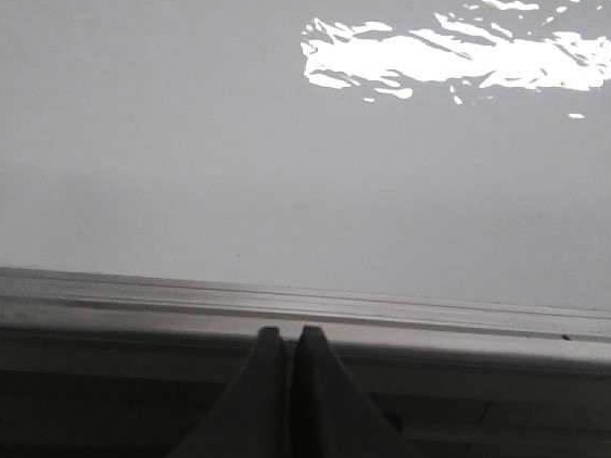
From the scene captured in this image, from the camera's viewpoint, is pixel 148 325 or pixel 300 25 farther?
pixel 300 25

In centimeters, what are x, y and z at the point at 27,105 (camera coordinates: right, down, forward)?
(-9.6, -4.2, 18.3)

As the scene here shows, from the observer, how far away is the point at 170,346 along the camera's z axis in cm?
17.2

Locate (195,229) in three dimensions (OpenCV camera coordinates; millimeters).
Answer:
(-38, 0, 183)

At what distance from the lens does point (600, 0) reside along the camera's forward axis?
203 mm

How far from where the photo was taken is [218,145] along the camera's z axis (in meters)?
0.186

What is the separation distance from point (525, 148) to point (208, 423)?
160mm

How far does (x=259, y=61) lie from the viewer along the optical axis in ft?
0.625

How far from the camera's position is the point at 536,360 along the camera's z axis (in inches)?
7.22

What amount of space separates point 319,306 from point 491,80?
0.337ft

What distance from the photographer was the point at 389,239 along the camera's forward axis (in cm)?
18.7

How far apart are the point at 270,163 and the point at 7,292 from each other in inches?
3.72

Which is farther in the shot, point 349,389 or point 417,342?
point 417,342

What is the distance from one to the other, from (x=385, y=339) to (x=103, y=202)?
105 mm

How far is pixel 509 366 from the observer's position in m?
0.182

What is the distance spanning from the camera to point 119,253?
18.0 cm

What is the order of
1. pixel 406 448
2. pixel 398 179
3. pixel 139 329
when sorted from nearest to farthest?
pixel 406 448
pixel 139 329
pixel 398 179

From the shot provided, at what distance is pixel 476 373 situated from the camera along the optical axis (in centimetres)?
18.0

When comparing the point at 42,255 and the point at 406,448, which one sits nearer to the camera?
the point at 406,448

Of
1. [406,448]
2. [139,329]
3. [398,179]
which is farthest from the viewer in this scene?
[398,179]

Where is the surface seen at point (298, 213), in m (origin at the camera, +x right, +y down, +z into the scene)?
(-0.002, -0.005, 0.186)

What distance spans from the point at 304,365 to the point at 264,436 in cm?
2.4
